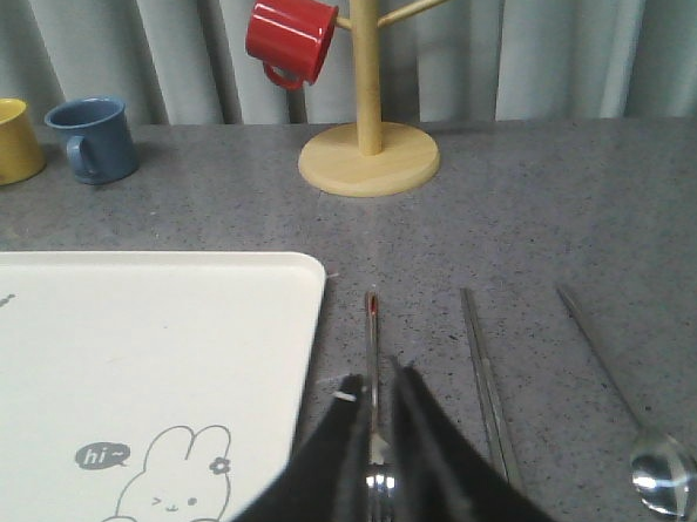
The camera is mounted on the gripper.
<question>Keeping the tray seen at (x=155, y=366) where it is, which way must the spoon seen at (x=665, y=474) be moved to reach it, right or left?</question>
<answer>left</answer>
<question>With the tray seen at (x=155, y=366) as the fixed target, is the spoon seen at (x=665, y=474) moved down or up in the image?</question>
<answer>up</answer>
